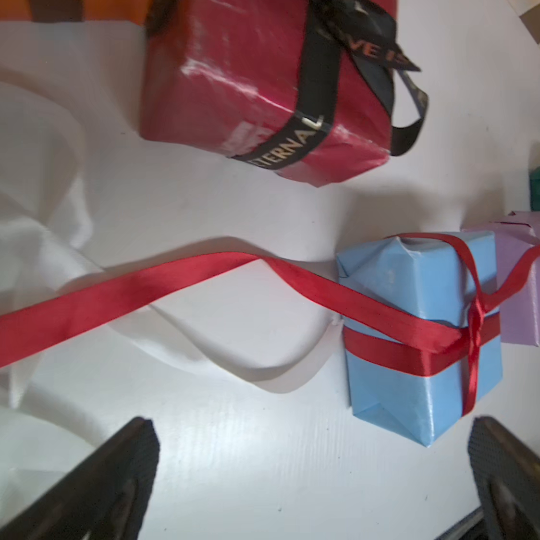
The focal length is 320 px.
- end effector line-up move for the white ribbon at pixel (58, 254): Left: 12.8 centimeters / up: 1.4 centimeters
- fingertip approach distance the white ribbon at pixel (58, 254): 8.1 centimeters
